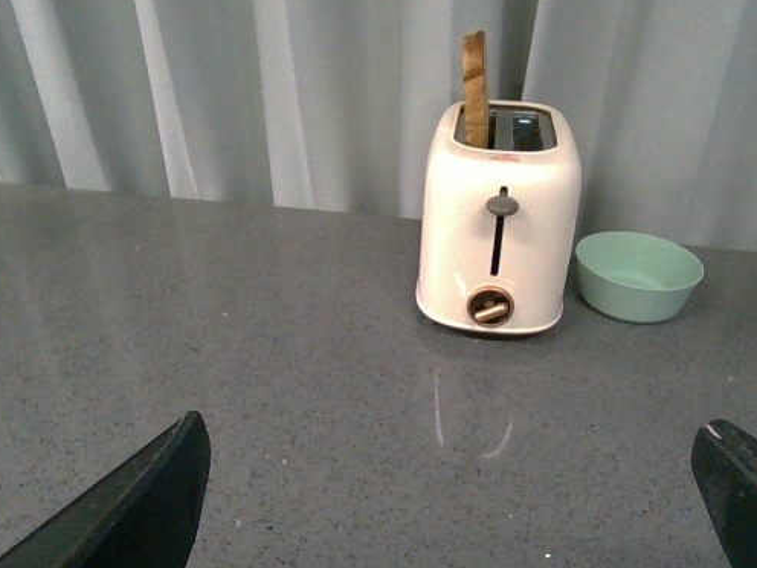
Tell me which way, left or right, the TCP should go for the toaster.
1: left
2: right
2
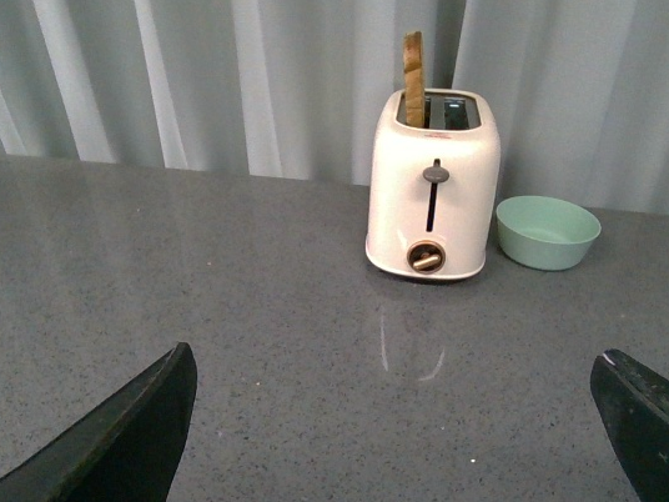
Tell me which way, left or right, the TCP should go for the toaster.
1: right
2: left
1
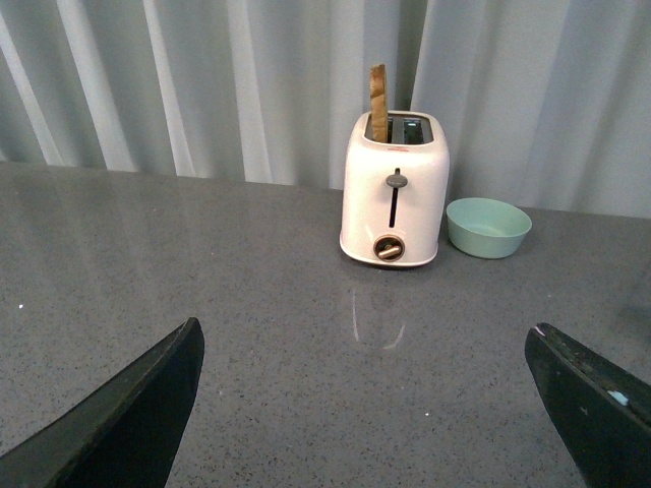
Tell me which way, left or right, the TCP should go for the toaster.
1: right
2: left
1
